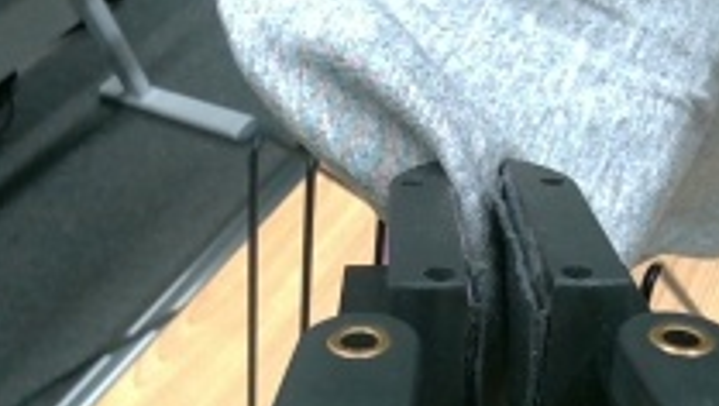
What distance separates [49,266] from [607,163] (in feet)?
5.10

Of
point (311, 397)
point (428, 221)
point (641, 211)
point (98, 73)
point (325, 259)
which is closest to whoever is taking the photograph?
point (311, 397)

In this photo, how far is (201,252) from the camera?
1.46m

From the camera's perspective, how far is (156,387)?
43.5 cm

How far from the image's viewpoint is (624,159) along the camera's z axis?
13.6 cm

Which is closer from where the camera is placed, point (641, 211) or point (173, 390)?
point (641, 211)

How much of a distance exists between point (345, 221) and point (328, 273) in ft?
0.14

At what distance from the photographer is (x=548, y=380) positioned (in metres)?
0.08

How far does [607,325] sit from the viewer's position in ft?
0.27

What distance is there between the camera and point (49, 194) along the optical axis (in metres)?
1.70

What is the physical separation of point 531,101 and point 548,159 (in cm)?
1.3

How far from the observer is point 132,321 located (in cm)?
137.5

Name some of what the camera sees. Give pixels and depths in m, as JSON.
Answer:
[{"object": "fabric", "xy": [521, 32], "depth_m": 0.146}]

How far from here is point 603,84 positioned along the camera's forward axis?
144 millimetres

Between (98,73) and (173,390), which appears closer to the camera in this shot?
(173,390)

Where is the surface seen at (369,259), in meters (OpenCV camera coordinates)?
(0.007, 0.035, 0.461)

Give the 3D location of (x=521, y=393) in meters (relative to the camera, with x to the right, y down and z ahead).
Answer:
(0.020, 0.024, 0.090)

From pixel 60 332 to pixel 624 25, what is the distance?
1414 mm
